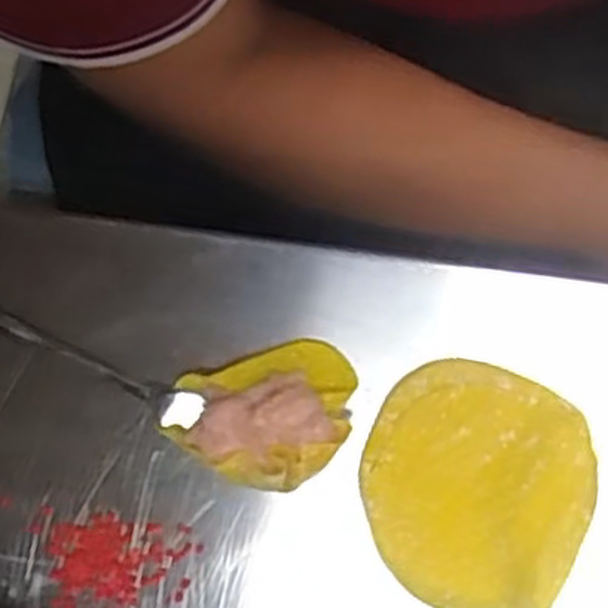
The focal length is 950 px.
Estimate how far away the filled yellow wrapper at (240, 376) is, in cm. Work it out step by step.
Endpoints: (163, 430), (351, 430)
Real span: about 6.4 cm
Span in the image = 351 - 163 = 188 px
Depth = focal length * real span / span in the image = 950 * 6.4 / 188 = 32.3 cm
